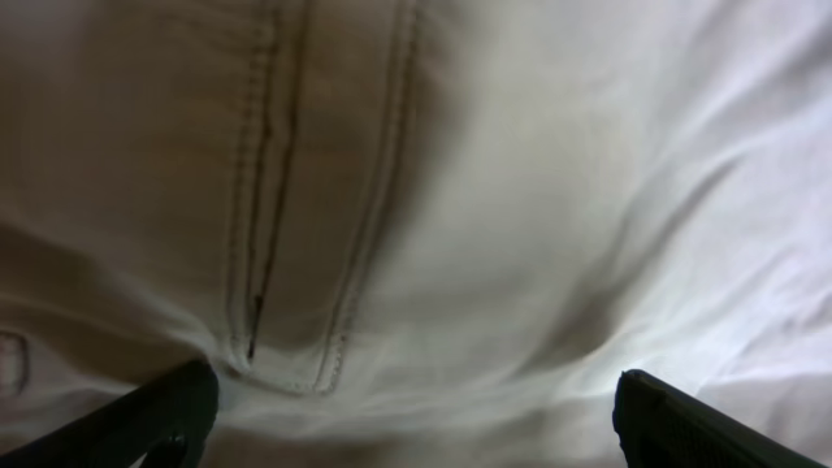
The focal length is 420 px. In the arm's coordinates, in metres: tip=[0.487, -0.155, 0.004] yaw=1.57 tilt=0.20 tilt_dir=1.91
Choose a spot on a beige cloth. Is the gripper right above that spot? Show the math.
Beige cloth: pixel (443, 207)
Going straight down, the gripper lands at: (405, 356)
Error right in the image ≈ 0.009 m
Error up in the image ≈ 0.038 m
Image right, in the arm's axes = (cos(yaw), sin(yaw)) = (cos(1.57), sin(1.57)) = (0.001, 1.000)
Image up, in the arm's axes = (-sin(yaw), cos(yaw)) = (-1.000, 0.001)
Move = error right * image right + error up * image up = 0.009 * (0.001, 1.000) + 0.038 * (-1.000, 0.001) = (-0.038, 0.009) m
Target = tip + move = (0.487, -0.155) + (-0.038, 0.009) = (0.449, -0.146) m
Distance to move = sqrt((-0.038)^2 + 0.009^2) = 0.039 m
Lined up (within 0.02 m)? 0.039 >= 0.02, so no
